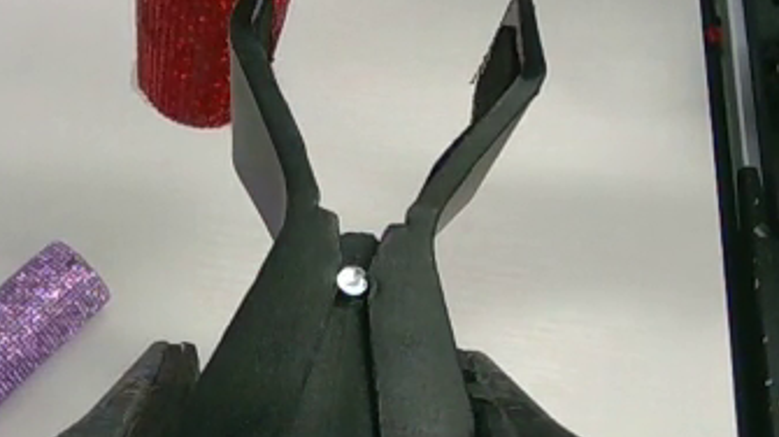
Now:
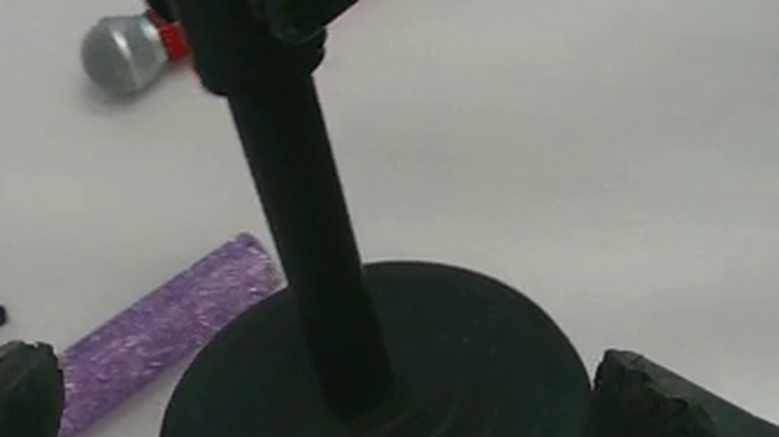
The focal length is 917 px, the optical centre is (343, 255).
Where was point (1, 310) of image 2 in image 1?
out of view
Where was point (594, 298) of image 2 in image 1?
[459, 292]
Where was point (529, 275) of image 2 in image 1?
hidden
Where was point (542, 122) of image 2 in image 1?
[387, 72]
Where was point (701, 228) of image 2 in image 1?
[558, 203]
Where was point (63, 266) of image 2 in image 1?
out of view
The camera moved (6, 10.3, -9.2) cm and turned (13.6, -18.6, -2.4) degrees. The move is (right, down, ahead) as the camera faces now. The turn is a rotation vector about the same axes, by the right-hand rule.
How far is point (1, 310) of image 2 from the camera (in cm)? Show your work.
In image 1: out of view, so can't triangulate
Depth: about 51.4 cm
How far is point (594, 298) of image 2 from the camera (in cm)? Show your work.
In image 1: (459, 292)
Lens distortion: small
With the camera's turn undone = (459, 292) rotated by (-13.6, 18.6, 2.4) degrees = (793, 547)
Disparity in y = 547 - 298 = 249 px
Pixels from centre = 547 - 255 = 292 px
Depth = (focal length * move down - pixels from centre * move ahead) / disparity = (917 * 10.3 - 292 * (-9.2)) / 249 = (9445.1 - (-2686.4)) / 249 = 12131.5 / 249 = 48.7 cm
